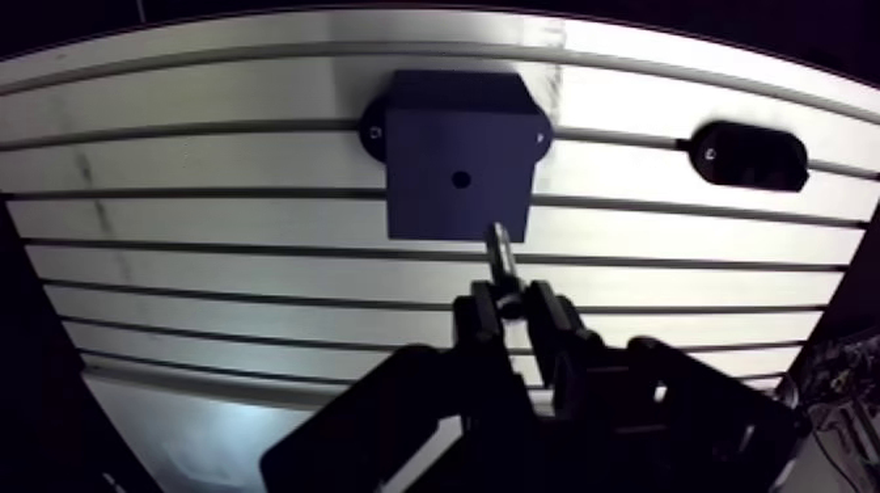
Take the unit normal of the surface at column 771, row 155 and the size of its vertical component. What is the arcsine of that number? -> approximately 22°
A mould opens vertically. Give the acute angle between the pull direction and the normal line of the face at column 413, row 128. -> approximately 1°
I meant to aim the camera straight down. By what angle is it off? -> approximately 36°
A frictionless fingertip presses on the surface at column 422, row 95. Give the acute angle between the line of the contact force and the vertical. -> approximately 90°
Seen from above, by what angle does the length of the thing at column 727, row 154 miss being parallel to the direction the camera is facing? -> approximately 86°
